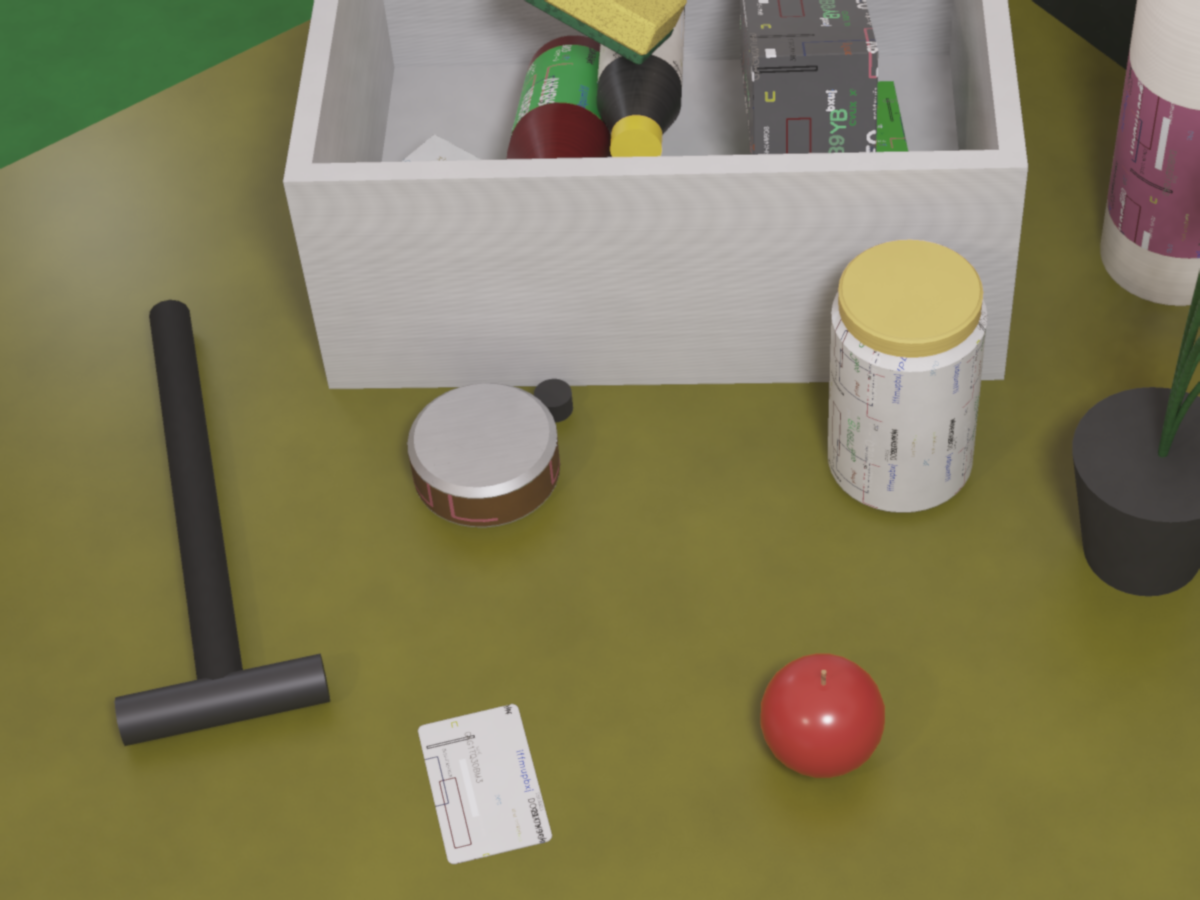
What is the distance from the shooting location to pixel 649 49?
1.357m

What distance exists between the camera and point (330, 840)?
1.195 meters

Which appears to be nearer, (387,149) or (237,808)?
(237,808)

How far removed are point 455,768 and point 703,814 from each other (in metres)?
0.132

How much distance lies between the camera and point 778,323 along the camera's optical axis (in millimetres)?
1338

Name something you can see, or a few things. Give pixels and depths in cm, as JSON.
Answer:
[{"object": "hammer", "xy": [205, 574], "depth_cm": 127.8}, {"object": "card", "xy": [484, 784], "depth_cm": 121.0}]

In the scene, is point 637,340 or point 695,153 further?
point 695,153

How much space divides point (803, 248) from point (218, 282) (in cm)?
38.9

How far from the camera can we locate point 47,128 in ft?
9.092

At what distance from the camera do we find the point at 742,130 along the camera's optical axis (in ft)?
4.970

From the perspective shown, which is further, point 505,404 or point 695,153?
point 695,153

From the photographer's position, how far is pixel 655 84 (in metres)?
1.371

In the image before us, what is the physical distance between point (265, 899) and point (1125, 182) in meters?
0.636

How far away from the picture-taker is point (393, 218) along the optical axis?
1283 millimetres

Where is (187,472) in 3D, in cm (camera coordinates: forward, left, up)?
(132.6, 23.5, -1.3)

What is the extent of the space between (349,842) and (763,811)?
213 mm

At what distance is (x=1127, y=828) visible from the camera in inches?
46.18

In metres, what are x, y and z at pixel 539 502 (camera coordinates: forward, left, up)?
(1.320, 0.034, -0.030)
